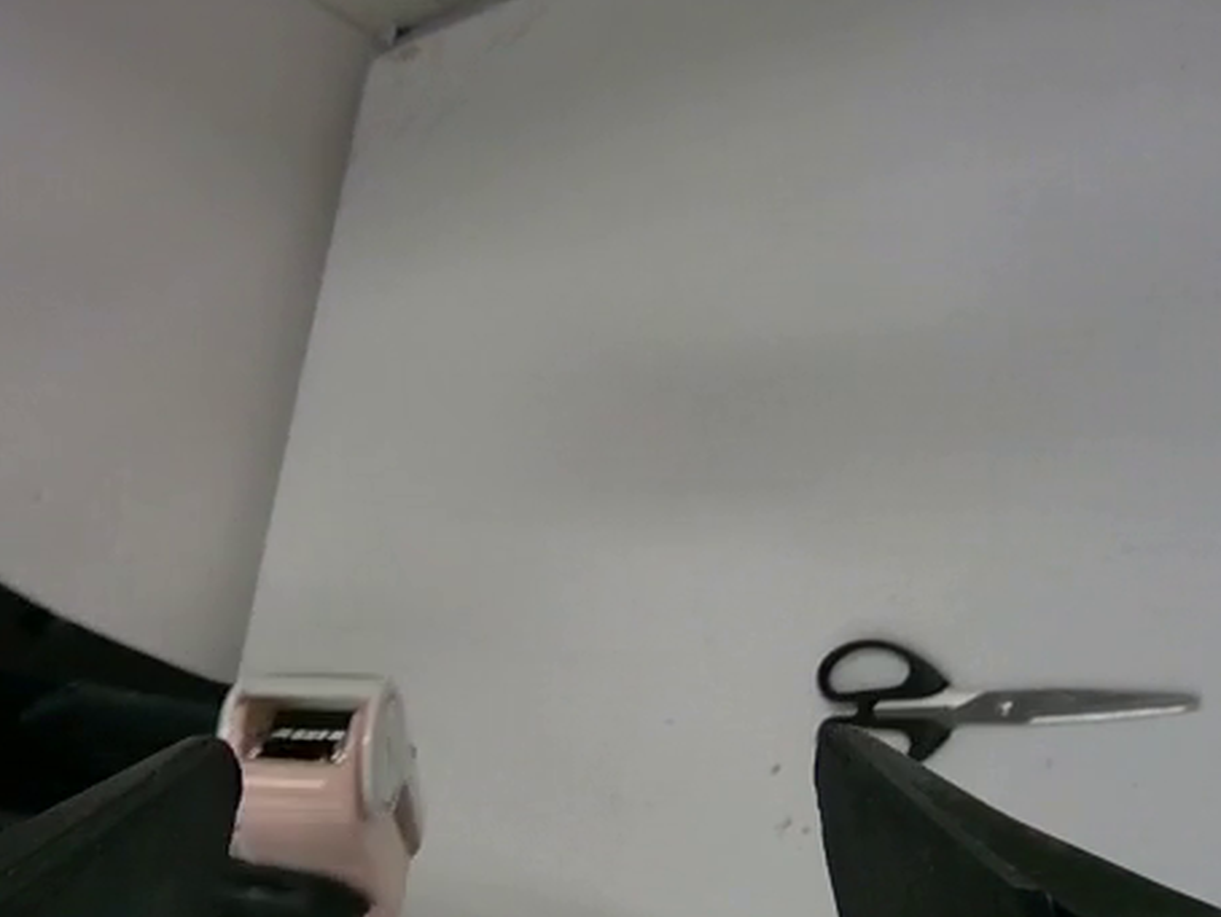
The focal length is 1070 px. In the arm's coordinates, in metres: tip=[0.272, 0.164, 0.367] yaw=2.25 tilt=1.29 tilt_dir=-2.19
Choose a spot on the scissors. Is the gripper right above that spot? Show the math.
Scissors: pixel (918, 708)
Going straight down, the gripper lands at: (1208, 866)
Offset right in the image ≈ -0.100 m
Offset up in the image ≈ 0.075 m
Image right, in the arm's axes = (cos(yaw), sin(yaw)) = (cos(2.25), sin(2.25)) = (-0.628, 0.778)
Image up, in the arm's axes = (-sin(yaw), cos(yaw)) = (-0.778, -0.628)
Move = offset right × image right + offset up × image up = -0.100 × (-0.628, 0.778) + 0.075 × (-0.778, -0.628) = (0.004, -0.125) m
Goal = tip + move = (0.272, 0.164) + (0.004, -0.125) = (0.276, 0.039) m
Length of the move = √(0.004² + (-0.125)²) = 0.125 m
Lined up (within 0.02 m)? 0.125 ≥ 0.02, so no
